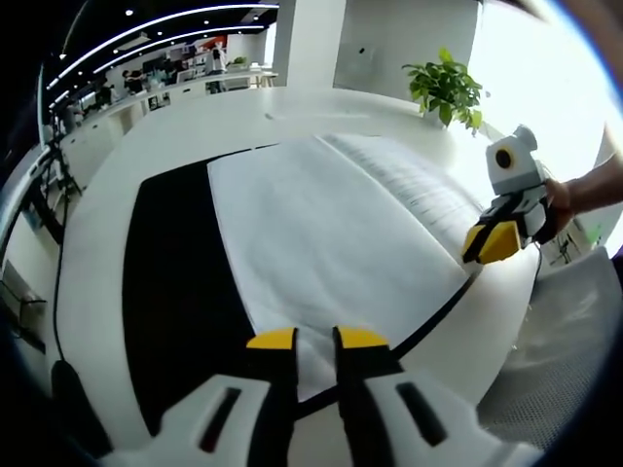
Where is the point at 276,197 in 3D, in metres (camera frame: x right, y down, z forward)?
(-0.040, -0.038, 0.212)

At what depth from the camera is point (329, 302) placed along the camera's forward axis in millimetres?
139

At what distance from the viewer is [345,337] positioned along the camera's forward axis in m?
0.099

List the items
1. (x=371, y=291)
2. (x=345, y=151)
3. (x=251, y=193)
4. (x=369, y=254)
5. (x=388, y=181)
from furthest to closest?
1. (x=345, y=151)
2. (x=388, y=181)
3. (x=251, y=193)
4. (x=369, y=254)
5. (x=371, y=291)

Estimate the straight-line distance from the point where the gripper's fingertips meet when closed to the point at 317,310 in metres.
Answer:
0.020

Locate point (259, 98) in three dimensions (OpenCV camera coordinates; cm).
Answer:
(-19.6, -47.4, 59.2)

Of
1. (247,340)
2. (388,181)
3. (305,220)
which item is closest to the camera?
(247,340)

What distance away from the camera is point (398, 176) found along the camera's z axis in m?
0.259

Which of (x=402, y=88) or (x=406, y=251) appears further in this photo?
(x=402, y=88)

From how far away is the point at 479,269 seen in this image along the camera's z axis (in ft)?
0.578

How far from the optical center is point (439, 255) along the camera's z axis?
174 mm

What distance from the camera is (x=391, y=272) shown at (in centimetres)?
15.9

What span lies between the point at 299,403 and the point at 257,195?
194mm

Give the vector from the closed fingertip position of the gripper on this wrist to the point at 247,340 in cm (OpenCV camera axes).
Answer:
(-4.7, 1.1, 0.0)

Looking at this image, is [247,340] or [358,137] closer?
[247,340]

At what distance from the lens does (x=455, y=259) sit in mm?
172

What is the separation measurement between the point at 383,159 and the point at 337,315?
24.8 centimetres

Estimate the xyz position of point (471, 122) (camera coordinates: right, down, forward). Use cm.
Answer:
(70.1, -49.8, 61.5)

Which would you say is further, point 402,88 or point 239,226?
point 402,88

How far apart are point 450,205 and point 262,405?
28.7cm

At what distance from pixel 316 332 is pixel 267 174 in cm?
18.8

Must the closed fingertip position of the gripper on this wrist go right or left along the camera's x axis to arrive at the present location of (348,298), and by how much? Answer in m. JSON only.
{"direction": "right", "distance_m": 0.021}

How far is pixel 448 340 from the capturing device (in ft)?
0.405

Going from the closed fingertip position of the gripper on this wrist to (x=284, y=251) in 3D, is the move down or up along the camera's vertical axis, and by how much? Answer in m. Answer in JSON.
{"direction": "up", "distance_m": 0.044}

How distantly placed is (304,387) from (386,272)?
108 millimetres

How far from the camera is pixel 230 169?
0.799ft

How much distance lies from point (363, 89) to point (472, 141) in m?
2.666
